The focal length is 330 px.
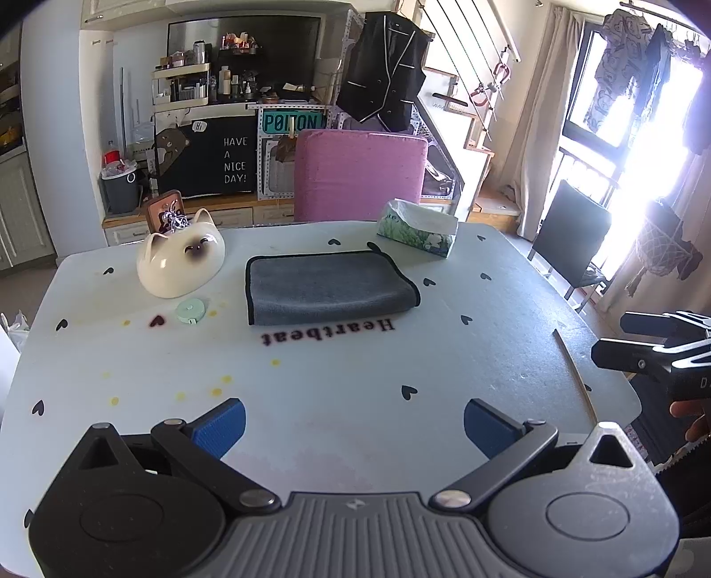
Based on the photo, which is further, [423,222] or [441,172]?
[441,172]

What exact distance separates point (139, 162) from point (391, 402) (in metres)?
2.137

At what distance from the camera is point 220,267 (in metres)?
0.594

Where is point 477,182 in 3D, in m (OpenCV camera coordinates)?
(0.912, -1.047, 2.180)

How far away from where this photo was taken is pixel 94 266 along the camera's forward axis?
1.819 feet

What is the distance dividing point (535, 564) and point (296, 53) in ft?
7.656

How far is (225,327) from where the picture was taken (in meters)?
0.504

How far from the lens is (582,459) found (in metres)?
0.066

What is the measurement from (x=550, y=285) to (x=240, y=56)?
1887mm

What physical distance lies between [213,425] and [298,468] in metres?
0.292

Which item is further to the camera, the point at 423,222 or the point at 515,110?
the point at 515,110

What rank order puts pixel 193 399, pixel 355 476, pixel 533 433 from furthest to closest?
pixel 193 399 → pixel 355 476 → pixel 533 433

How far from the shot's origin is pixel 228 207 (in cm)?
178.0

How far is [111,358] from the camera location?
1.372 ft

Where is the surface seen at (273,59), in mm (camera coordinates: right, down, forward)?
(-496, -1626, 1521)

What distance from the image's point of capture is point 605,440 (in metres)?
0.073

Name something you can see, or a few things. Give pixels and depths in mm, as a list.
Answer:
- grey towel (329, 287): 589 mm
- pink chair (358, 176): 1661 mm
- small green tape measure (190, 310): 502 mm
- cat-shaped ceramic bowl (180, 262): 497 mm
- tissue box (418, 227): 693 mm
- table (338, 378): 468 mm

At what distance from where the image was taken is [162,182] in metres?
1.597
